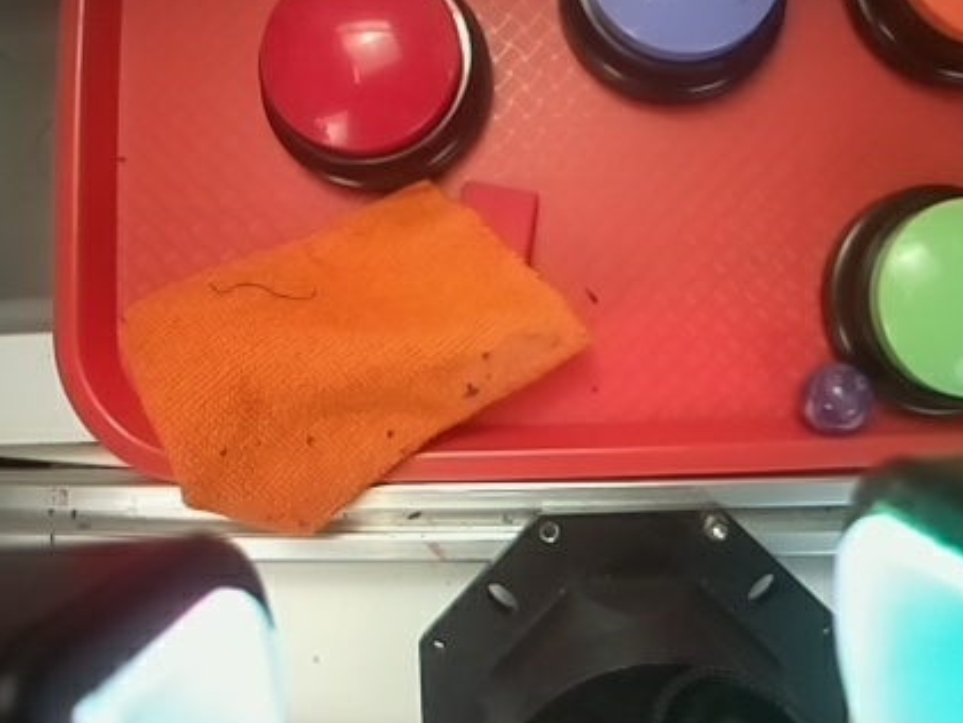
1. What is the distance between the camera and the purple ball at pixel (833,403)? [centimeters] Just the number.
27.3
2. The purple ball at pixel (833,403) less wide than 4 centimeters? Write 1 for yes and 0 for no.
1
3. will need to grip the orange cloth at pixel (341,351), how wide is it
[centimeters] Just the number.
9.1
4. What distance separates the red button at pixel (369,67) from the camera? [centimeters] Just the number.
25.9
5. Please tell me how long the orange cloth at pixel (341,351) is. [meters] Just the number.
0.136
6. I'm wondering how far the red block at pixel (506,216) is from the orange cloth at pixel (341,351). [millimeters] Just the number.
78
